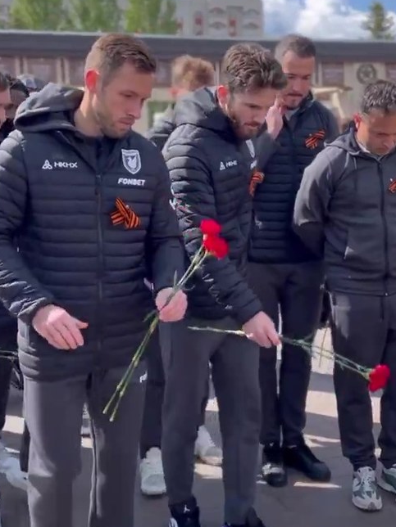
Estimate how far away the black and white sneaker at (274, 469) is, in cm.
383.2
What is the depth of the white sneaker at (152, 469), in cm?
376.2
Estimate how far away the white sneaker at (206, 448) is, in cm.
417.6
